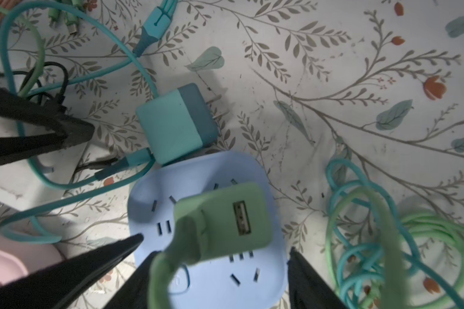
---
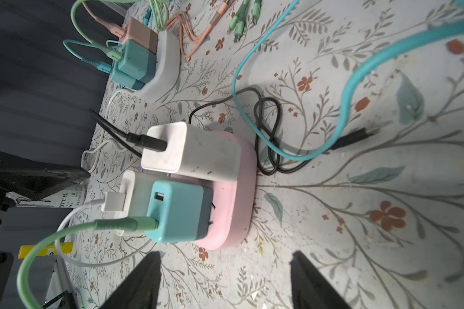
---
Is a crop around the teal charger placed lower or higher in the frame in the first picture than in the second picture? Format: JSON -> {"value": "higher"}
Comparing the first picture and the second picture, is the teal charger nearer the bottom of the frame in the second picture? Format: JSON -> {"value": "yes"}
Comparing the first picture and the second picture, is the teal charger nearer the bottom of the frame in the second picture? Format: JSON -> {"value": "yes"}
